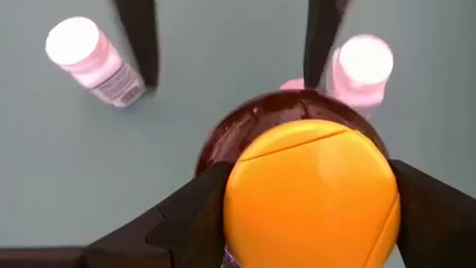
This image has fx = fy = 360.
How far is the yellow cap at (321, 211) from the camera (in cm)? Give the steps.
Actual size ~ 4.4 cm
Edge pixels: (224, 211), (399, 211)
Apparent size = 399 - 224 = 175 px
Distance = focal length * actual size / apparent size = 360 * 4.4 / 175 = 9.1 cm
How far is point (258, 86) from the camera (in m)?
0.335
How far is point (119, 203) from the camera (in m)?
0.303
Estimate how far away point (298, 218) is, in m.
0.084
